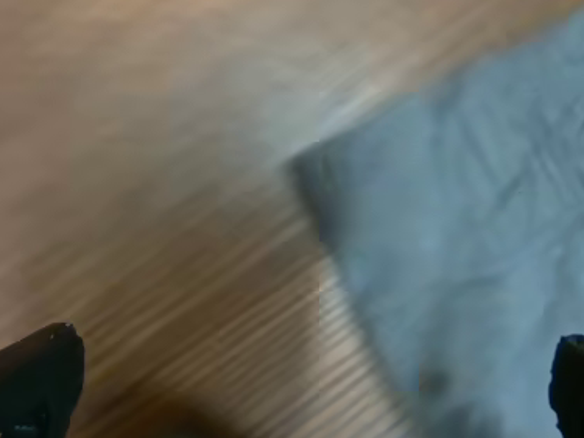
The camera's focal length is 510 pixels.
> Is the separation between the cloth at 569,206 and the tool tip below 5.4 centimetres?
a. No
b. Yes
a
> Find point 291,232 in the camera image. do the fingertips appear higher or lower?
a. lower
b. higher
a
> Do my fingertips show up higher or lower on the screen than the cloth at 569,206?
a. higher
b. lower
b
